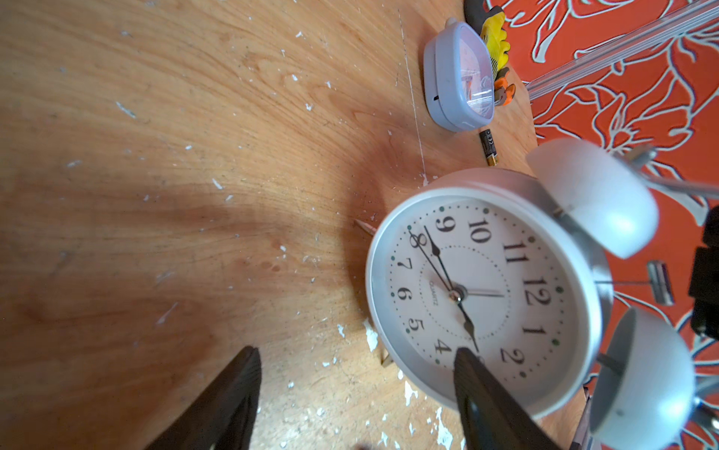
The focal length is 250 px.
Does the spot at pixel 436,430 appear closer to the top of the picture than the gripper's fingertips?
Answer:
no
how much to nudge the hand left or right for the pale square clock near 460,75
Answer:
9.0 centimeters right
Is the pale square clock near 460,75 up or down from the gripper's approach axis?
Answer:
up
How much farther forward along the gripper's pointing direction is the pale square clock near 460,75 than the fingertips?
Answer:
20.6 centimeters
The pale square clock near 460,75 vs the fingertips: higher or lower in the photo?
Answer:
higher
